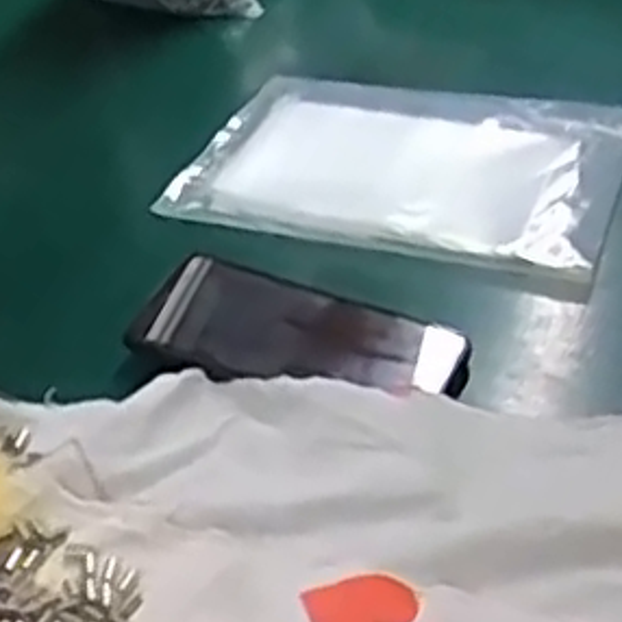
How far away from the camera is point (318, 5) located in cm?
110.0

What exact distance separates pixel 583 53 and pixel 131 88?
0.392 m

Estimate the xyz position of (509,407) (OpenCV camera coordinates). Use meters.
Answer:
(0.096, 0.046, 0.608)

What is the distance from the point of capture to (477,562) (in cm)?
51.4

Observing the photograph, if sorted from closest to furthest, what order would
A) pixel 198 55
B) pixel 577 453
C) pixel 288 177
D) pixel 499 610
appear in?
pixel 499 610
pixel 577 453
pixel 288 177
pixel 198 55

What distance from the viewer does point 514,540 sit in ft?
1.699

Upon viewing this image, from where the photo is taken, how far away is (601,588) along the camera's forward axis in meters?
0.505

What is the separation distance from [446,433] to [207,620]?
0.465 ft

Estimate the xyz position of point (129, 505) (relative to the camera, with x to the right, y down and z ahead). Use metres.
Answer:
(-0.080, 0.085, 0.557)

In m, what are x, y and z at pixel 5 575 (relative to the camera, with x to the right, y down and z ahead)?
(-0.126, 0.108, 0.524)

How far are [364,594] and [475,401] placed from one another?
0.144 m

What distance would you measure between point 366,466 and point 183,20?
0.529 metres

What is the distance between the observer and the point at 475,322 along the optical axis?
2.110 feet

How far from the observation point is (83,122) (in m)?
1.002

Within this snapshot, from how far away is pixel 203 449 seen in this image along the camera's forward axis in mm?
586

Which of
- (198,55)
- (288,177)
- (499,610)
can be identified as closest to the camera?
(499,610)

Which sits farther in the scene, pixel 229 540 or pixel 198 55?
pixel 198 55

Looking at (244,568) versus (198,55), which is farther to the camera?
(198,55)

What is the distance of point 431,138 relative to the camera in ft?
2.592

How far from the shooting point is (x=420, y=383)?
0.621m

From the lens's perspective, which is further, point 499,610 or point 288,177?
point 288,177

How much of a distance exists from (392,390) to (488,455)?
57 millimetres

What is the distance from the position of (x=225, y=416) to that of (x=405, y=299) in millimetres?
119
